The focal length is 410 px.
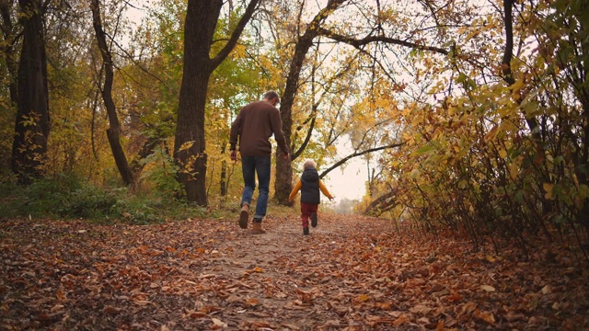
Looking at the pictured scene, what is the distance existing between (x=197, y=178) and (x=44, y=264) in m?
5.35

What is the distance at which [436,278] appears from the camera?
3.80 metres

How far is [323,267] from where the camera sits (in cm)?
488

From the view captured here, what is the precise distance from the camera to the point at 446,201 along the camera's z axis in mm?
5180

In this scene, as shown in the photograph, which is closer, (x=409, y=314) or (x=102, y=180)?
(x=409, y=314)

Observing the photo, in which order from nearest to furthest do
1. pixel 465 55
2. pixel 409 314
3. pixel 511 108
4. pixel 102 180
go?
pixel 511 108
pixel 409 314
pixel 465 55
pixel 102 180

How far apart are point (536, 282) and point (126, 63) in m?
18.6

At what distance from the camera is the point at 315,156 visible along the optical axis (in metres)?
25.2

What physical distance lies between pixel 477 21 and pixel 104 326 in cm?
428

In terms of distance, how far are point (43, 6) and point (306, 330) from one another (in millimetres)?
12453

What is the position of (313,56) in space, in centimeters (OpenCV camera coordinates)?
(81, -471, 1748)

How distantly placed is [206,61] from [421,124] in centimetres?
561

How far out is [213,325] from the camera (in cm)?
290

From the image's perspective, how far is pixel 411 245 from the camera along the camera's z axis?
5590 millimetres

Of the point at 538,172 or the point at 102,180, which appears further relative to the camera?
the point at 102,180

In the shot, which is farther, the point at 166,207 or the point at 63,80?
the point at 63,80

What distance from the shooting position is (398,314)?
3.14 m

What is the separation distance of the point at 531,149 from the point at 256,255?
356 cm

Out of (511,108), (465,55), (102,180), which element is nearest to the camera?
(511,108)

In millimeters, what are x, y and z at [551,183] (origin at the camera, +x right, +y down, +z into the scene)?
(1831, 128, 2885)

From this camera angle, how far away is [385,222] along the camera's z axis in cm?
1145

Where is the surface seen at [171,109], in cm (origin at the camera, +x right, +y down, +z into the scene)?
(-390, -177, 1285)

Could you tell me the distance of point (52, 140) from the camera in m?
10.8
